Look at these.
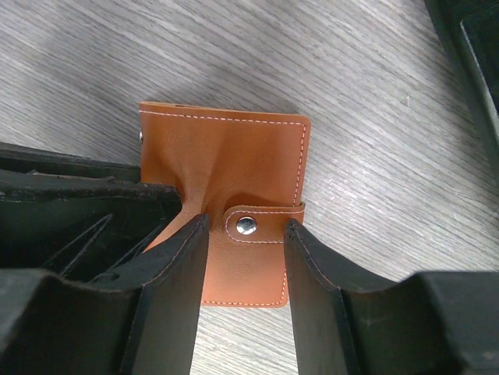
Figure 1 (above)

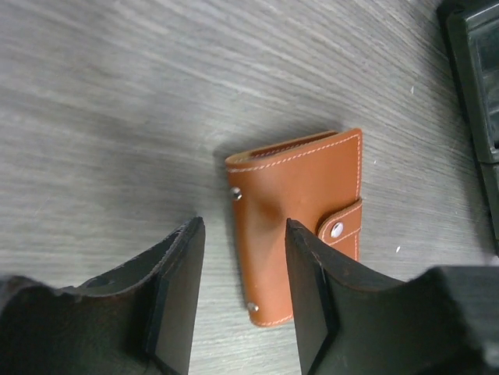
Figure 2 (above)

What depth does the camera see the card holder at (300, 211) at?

16.0 cm

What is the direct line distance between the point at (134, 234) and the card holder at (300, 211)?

8.2 cm

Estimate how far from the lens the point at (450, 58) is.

20.0 cm

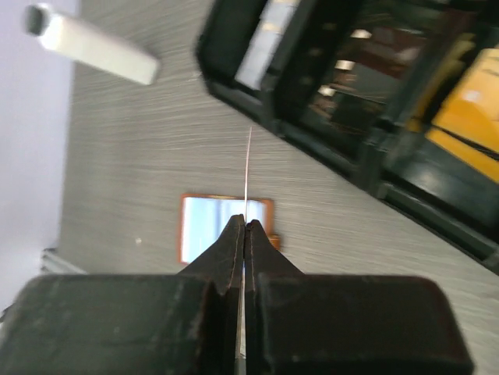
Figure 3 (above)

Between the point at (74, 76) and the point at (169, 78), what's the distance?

34.9 cm

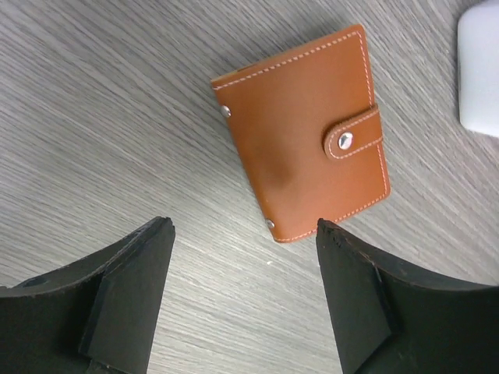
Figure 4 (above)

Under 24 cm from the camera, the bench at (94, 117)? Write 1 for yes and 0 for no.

1

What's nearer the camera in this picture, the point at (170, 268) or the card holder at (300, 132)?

the card holder at (300, 132)

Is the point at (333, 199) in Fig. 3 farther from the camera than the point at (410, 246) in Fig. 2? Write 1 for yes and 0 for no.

1

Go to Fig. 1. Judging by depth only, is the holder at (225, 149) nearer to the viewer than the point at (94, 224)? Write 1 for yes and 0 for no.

0

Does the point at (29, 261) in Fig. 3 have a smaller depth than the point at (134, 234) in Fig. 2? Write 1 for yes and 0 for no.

0

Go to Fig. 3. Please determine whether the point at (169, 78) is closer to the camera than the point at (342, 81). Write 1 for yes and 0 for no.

0

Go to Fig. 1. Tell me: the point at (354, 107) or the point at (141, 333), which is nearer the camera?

the point at (141, 333)

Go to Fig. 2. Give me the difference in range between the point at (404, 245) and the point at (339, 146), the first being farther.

10.0 cm

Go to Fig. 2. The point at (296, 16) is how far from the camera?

14.3 cm

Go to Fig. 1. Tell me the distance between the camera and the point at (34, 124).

15.3 cm

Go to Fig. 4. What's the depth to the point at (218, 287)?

21.1 cm

